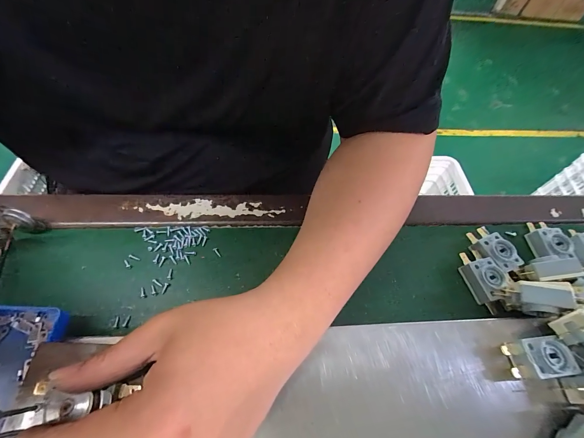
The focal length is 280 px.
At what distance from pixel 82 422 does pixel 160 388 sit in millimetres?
39

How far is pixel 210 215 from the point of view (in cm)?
28.2

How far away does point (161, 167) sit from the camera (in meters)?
0.285

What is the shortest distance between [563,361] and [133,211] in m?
0.376

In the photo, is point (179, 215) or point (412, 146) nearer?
point (412, 146)

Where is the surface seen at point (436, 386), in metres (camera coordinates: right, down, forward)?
(0.105, 0.121, 0.201)

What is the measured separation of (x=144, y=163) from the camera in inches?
11.00

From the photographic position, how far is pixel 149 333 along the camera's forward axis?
0.159 meters

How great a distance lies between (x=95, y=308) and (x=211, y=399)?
0.160m

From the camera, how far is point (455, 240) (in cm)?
29.1

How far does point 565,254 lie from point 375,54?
267 millimetres

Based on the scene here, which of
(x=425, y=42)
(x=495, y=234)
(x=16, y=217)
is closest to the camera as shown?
(x=425, y=42)

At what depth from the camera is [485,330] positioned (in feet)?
0.742

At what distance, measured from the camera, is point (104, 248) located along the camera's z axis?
10.22 inches

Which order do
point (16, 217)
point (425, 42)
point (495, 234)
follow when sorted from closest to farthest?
1. point (425, 42)
2. point (16, 217)
3. point (495, 234)

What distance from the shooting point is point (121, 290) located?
0.787 feet

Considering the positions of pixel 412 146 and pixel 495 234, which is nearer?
pixel 412 146

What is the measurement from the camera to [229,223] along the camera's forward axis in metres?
0.279

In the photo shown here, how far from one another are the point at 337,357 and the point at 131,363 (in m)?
0.143

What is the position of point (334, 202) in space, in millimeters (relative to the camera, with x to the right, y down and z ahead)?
(36, -14, 230)

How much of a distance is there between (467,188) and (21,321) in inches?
43.36

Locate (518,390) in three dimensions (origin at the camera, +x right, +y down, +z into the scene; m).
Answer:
(0.166, 0.125, 0.202)

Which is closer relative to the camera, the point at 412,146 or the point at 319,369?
the point at 319,369
